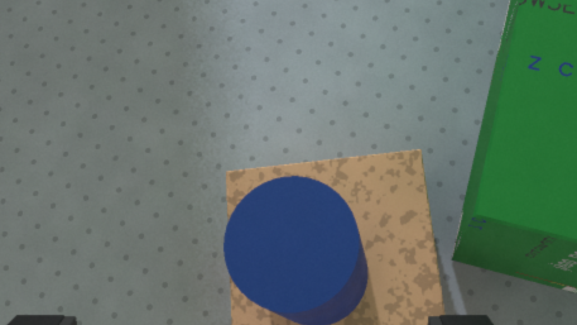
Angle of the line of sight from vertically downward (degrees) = 19
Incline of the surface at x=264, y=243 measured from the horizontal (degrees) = 0
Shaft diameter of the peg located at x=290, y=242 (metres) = 0.03
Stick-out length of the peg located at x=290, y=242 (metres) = 0.06
